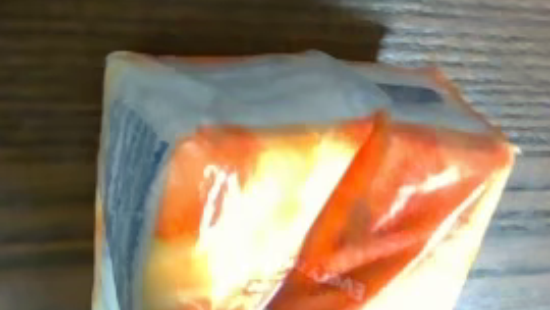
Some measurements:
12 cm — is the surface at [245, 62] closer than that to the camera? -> Yes
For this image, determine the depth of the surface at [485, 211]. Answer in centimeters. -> 9.6
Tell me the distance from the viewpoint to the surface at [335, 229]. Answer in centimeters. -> 8.7
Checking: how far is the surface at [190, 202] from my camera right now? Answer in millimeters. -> 70
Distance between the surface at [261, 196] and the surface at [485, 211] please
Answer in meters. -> 0.037
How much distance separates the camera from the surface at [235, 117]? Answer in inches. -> 2.9
